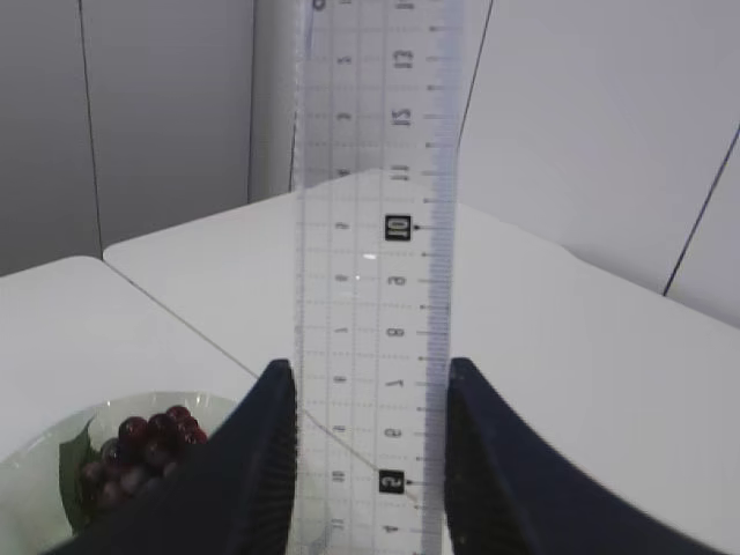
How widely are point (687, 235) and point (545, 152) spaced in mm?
248

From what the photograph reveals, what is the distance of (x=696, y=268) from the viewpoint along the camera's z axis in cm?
86.5

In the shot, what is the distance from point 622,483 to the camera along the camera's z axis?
1.734 feet

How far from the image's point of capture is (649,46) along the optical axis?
0.81 meters

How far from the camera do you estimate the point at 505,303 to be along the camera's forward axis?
2.570ft

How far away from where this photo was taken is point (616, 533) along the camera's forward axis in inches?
2.44

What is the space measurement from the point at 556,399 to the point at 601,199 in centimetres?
41.6

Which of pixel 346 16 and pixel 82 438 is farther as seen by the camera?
pixel 82 438

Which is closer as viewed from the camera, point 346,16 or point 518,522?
point 518,522

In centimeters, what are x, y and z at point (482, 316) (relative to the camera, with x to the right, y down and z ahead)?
(14.5, 8.0, 74.7)

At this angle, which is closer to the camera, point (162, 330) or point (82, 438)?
point (82, 438)

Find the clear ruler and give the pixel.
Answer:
(376, 231)

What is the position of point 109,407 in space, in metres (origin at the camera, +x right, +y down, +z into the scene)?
(-0.211, 0.122, 0.458)

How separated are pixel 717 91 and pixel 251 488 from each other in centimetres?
88.9

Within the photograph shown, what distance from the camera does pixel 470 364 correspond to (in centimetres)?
11.4

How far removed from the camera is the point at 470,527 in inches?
3.62

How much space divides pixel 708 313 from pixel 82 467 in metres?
0.86

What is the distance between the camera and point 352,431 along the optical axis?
0.11 meters
